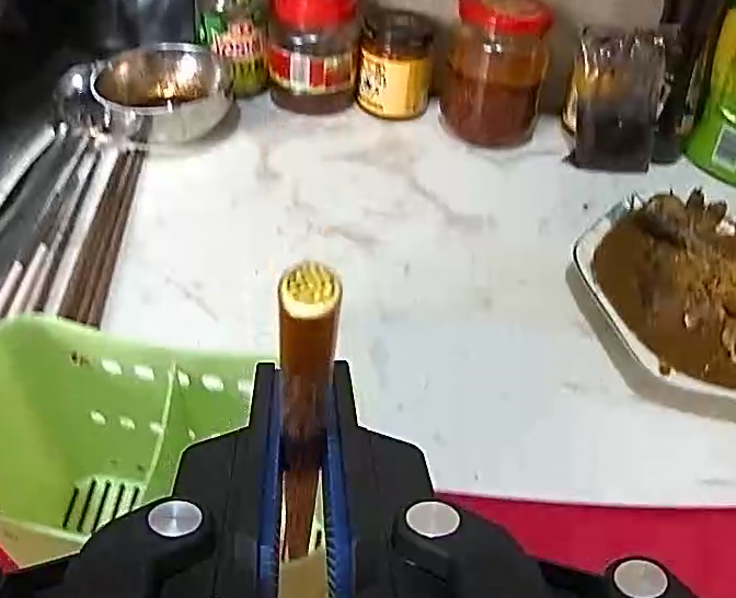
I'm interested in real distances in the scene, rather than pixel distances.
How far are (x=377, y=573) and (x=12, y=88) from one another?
660mm

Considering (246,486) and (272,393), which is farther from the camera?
(272,393)

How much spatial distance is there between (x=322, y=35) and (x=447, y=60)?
0.431 feet

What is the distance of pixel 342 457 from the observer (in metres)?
0.099

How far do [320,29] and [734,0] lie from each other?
39.1 centimetres

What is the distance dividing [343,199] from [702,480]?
341 mm

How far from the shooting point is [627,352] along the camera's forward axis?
443 millimetres

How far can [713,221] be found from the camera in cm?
50.7

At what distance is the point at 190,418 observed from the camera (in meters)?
0.267

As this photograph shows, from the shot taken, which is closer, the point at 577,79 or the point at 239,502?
the point at 239,502

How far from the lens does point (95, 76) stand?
21.05 inches

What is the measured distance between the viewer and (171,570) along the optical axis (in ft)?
0.241

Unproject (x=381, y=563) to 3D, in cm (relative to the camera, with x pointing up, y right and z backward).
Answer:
(-3.2, 0.2, -7.8)

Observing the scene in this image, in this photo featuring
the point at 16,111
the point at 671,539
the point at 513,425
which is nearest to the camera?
the point at 671,539

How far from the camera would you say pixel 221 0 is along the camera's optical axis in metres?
0.554

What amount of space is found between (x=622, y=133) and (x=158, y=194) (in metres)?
0.414

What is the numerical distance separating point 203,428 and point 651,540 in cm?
25.2

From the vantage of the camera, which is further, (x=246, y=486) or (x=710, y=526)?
(x=710, y=526)

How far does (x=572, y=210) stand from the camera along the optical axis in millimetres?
550

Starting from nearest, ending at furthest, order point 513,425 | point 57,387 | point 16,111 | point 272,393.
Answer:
1. point 272,393
2. point 57,387
3. point 513,425
4. point 16,111

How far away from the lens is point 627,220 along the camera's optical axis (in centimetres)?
49.7

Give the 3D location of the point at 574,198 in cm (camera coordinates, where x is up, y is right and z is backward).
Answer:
(8.3, 18.0, -56.4)

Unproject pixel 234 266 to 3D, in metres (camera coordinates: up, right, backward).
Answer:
(0.022, -0.094, -0.472)
